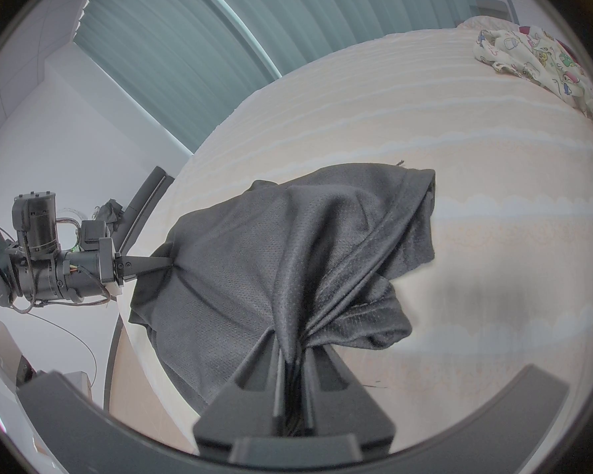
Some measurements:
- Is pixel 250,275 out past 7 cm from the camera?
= Yes
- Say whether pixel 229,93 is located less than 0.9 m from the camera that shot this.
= No
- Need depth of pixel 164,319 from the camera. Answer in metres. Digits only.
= 0.178
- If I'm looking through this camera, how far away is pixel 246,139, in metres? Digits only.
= 0.358
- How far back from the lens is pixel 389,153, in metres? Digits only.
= 0.134
